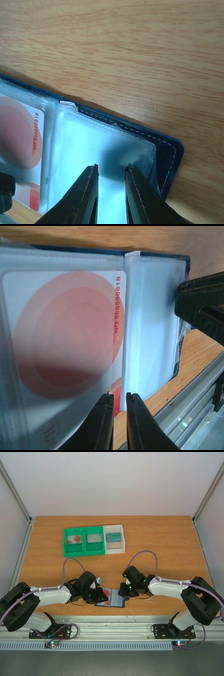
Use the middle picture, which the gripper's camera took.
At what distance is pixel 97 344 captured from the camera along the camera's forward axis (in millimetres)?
88

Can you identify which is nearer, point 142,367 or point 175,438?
point 142,367

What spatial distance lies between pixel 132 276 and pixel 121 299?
15 millimetres

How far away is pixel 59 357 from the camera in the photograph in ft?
0.24

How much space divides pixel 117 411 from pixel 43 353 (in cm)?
6.8

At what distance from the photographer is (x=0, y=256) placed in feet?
0.17

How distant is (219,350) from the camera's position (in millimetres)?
267

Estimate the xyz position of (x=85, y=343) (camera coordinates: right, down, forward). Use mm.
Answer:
(-11, 2, 82)

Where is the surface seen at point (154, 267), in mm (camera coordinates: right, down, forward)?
(24, -40, 106)

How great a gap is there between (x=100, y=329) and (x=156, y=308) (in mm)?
47

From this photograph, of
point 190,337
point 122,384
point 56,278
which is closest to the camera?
point 56,278

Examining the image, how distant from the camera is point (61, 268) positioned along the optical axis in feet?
0.22

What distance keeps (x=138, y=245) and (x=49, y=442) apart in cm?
10.7

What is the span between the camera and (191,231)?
13.6 cm

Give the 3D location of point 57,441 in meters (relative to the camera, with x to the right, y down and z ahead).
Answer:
(-0.024, 0.046, 0.085)

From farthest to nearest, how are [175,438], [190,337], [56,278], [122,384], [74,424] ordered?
[175,438] → [190,337] → [122,384] → [74,424] → [56,278]

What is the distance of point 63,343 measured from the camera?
0.243ft

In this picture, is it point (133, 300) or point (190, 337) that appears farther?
point (190, 337)

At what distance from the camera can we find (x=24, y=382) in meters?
0.07

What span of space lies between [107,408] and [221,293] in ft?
0.28

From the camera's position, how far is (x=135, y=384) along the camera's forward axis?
12.4 cm

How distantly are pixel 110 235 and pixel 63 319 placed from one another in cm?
5.0

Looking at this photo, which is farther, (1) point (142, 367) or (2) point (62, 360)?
(1) point (142, 367)
